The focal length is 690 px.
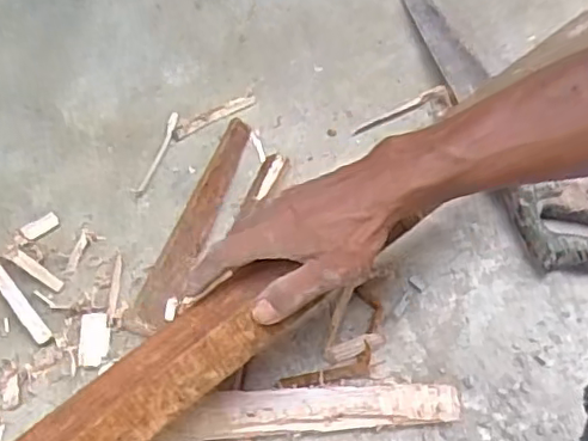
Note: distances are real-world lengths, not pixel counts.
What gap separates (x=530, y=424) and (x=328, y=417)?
18.1cm

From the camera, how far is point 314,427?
56.6 cm

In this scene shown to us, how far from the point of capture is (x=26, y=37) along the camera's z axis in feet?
2.426

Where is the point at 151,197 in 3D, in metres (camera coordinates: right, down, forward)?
(-0.146, -0.023, 0.695)

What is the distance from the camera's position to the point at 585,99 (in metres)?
0.418

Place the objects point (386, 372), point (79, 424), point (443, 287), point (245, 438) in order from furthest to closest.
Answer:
point (443, 287) → point (386, 372) → point (245, 438) → point (79, 424)

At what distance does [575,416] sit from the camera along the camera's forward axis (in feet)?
2.002

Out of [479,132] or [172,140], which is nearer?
[479,132]

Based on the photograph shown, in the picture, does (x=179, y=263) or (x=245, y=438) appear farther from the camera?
(x=179, y=263)

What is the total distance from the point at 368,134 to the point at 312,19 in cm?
17.8

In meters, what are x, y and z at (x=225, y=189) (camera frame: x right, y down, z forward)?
(-0.072, -0.032, 0.714)

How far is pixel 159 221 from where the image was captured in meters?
0.689

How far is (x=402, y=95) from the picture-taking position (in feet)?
2.739

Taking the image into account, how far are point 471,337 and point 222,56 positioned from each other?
41.3 cm

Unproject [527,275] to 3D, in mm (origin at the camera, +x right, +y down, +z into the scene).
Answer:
(234, 57, 708)

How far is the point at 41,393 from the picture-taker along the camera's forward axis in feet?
1.883

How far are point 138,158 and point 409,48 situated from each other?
0.380 meters

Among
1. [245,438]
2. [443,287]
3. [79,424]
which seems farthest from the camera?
[443,287]

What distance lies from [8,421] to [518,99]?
462 millimetres

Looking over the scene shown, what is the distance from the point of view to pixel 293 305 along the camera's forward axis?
43.9cm

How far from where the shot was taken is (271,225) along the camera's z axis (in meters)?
0.444

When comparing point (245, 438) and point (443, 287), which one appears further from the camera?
point (443, 287)

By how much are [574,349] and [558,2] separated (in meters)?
0.534
